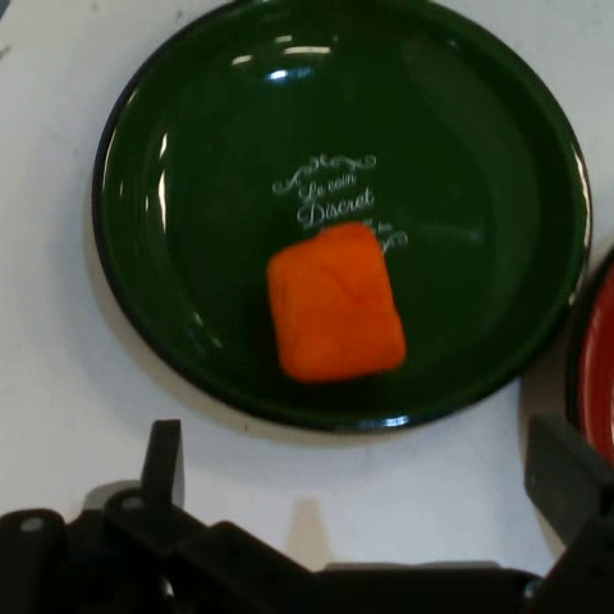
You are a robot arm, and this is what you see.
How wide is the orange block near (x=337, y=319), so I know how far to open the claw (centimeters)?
4.9 centimeters.
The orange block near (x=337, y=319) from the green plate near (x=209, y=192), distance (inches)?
4.4 inches.
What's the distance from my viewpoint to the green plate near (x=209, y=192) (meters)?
0.387 meters.
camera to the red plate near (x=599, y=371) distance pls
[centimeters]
31.3 centimeters.
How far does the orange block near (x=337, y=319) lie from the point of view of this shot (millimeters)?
310 millimeters.
